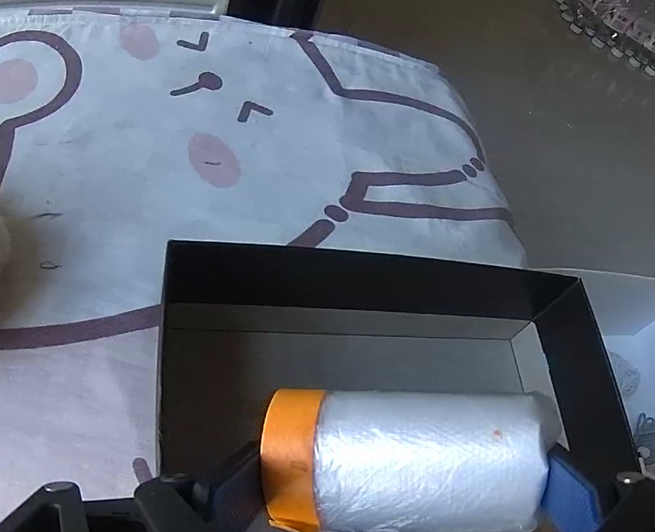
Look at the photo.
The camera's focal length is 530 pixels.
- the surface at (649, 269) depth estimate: 66.8 cm
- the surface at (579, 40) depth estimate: 107.8 cm
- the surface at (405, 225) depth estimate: 32.5 cm
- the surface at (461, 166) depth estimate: 37.7 cm
